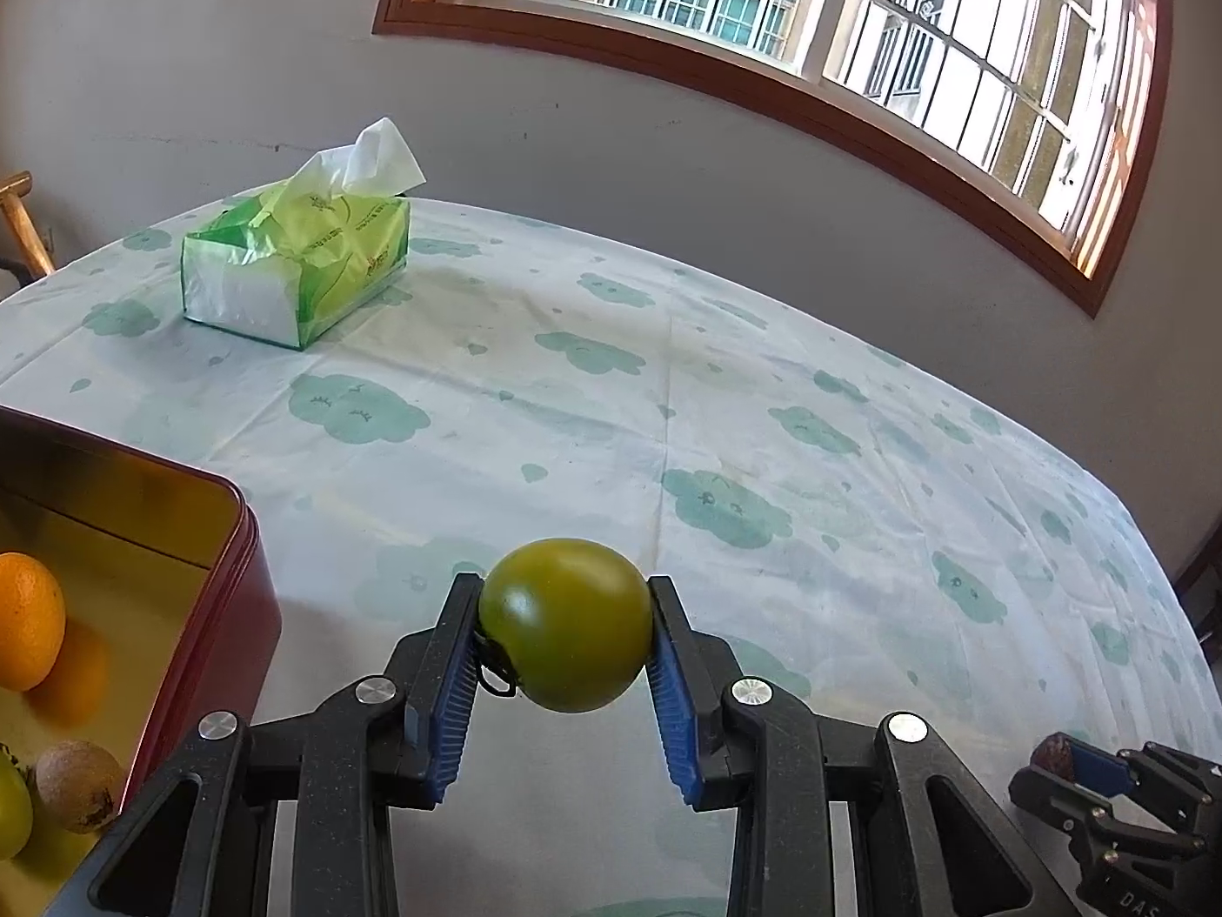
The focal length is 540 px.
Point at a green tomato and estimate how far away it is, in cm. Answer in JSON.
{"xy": [565, 608], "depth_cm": 9.6}
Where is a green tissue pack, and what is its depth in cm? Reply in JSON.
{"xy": [304, 251], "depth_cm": 23.9}
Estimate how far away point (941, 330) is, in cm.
80.0
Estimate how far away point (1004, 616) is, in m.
0.222
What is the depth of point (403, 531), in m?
0.184
